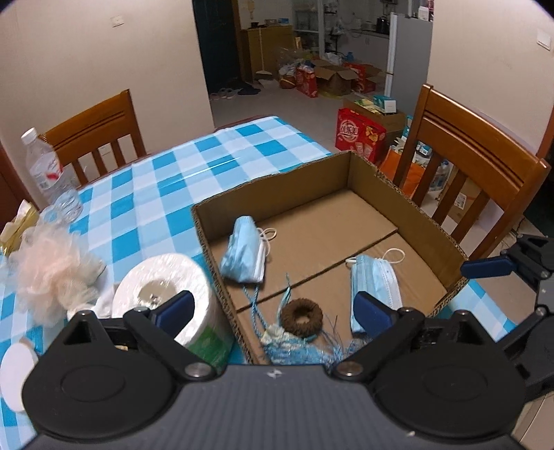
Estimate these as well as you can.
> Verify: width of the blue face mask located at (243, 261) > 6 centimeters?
No.
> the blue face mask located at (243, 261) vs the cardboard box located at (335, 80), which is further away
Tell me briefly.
That's the cardboard box.
